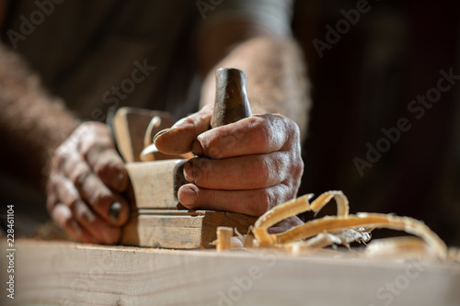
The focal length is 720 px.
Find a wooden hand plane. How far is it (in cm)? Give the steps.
Location: (169, 176)
Edge pixels: (155, 246), (217, 70)
Span in pixels = sqrt((217 - 155)^2 + (246 - 70)^2) = 187 px
True span ≈ 13.5 cm
Distance from the camera = focal length * true span / span in pixels = 720 * 13.5 / 187 = 52.0 cm
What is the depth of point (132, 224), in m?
0.564
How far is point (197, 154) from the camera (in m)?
0.492
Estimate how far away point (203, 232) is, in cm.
47.1
